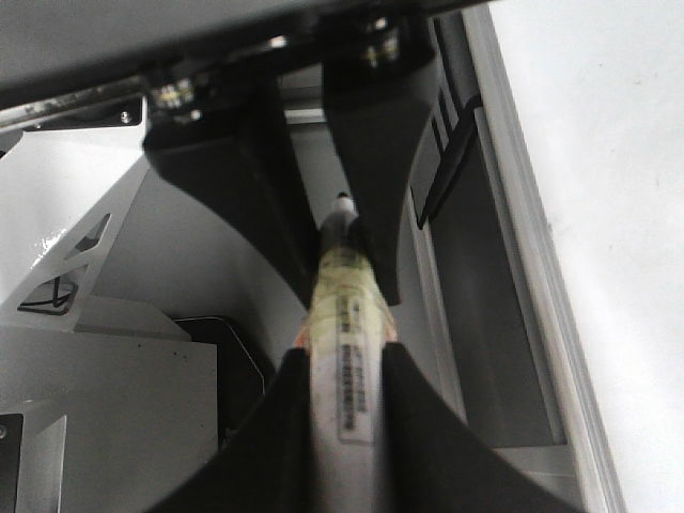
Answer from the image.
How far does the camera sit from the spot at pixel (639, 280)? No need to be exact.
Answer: Approximately 257 mm.
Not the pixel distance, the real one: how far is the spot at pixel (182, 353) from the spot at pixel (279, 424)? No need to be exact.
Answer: Just about 762 mm.
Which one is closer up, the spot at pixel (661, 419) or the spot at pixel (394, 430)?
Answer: I'd say the spot at pixel (394, 430).
